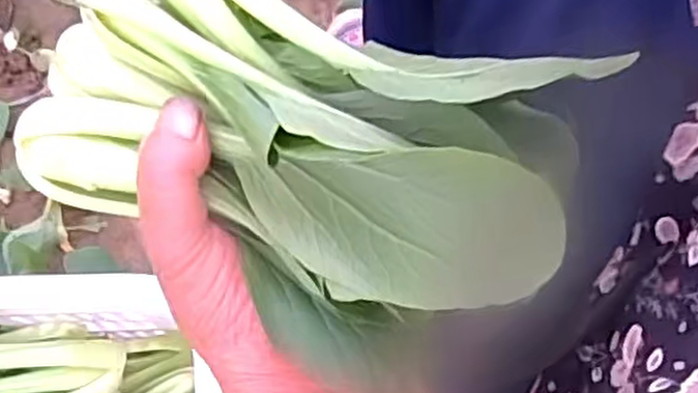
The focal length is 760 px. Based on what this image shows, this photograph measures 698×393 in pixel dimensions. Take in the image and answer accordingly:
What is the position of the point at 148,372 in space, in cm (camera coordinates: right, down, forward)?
(-13.0, 11.4, 47.7)

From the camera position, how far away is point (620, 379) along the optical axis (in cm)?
27.8

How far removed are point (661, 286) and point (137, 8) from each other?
0.215m

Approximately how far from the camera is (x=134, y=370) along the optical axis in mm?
479

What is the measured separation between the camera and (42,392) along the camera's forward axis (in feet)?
1.264

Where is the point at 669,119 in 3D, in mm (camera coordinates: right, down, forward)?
(150, -35, 366)

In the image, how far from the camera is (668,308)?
269mm

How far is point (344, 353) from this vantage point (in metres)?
0.307

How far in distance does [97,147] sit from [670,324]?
0.217 meters

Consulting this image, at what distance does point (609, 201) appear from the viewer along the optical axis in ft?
1.211

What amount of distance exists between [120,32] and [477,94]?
13.2cm

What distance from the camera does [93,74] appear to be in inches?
11.75

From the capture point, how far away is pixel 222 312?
0.956 ft

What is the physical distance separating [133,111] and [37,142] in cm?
3.8

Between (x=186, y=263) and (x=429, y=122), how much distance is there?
10.3 cm

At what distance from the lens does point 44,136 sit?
11.21 inches

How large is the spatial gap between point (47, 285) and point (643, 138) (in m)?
0.308

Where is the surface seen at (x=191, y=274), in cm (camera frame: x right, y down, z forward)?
(-6.0, 3.0, 28.3)
